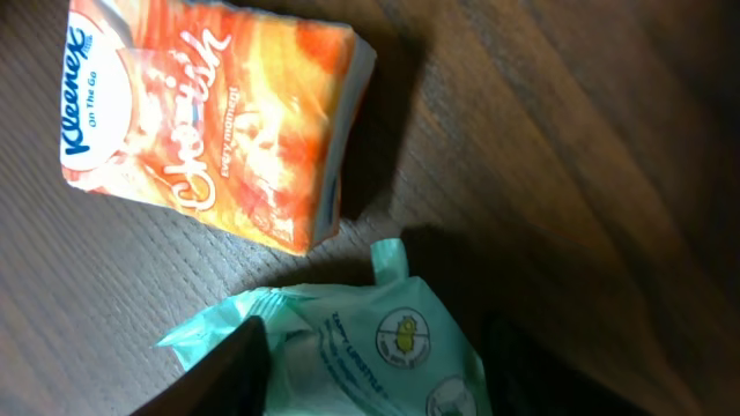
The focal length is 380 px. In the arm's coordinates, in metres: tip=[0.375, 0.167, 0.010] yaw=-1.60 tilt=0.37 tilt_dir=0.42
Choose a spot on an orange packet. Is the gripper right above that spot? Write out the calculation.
Orange packet: pixel (214, 88)
Going straight down, the gripper lands at: (365, 344)
Gap right in the image ≈ -0.031 m
Gap up in the image ≈ 0.061 m
Image right, in the arm's axes = (cos(yaw), sin(yaw)) = (cos(-1.60), sin(-1.60)) = (-0.029, -1.000)
Image up, in the arm's axes = (-sin(yaw), cos(yaw)) = (1.000, -0.029)
Move = gap right · image right + gap up · image up = -0.031 · (-0.029, -1.000) + 0.061 · (1.000, -0.029) = (0.062, 0.029) m
Target = tip + move = (0.375, 0.167) + (0.062, 0.029) = (0.437, 0.196) m
Length of the move = √(0.062² + 0.029²) = 0.068 m
Lined up (within 0.02 m)? 0.068 ≥ 0.02, so no
